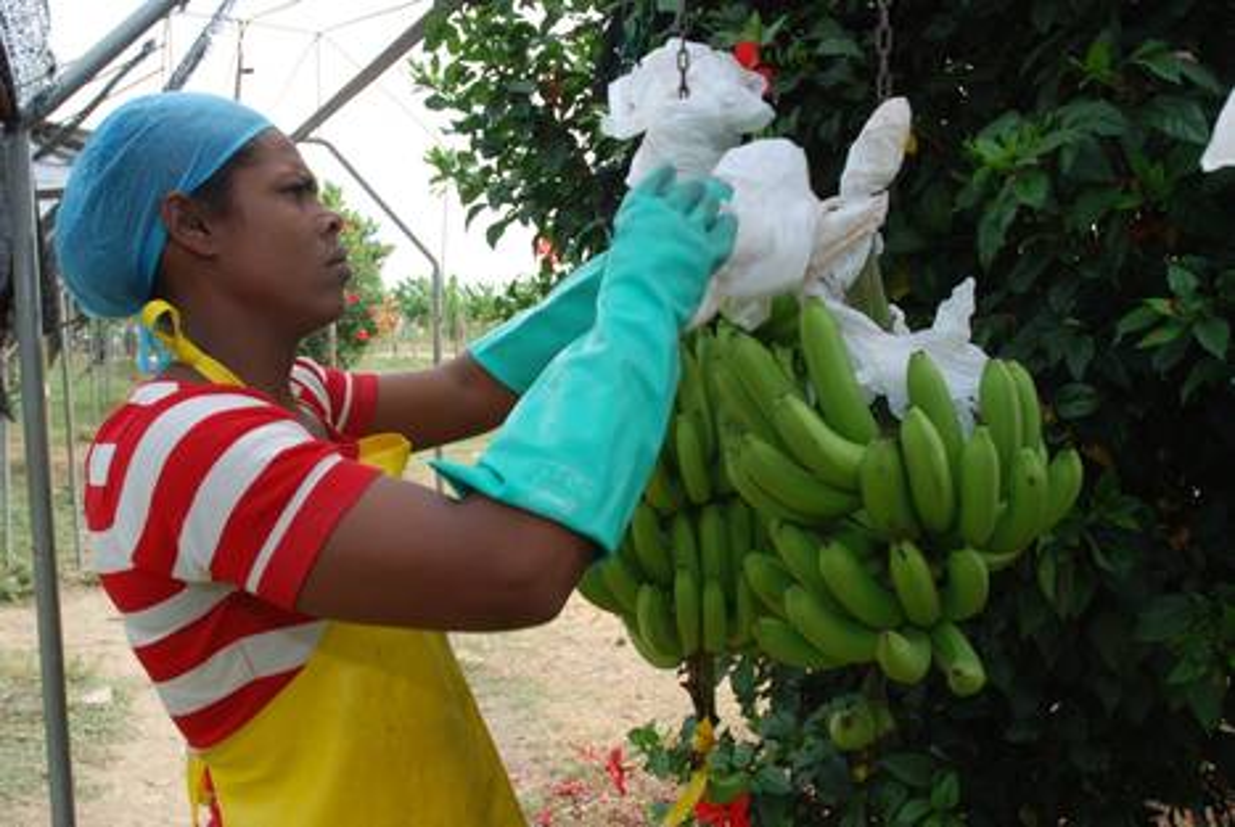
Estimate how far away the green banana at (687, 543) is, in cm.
160.8
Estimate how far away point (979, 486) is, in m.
1.376
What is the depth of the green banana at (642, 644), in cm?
166.7
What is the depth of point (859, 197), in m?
1.571
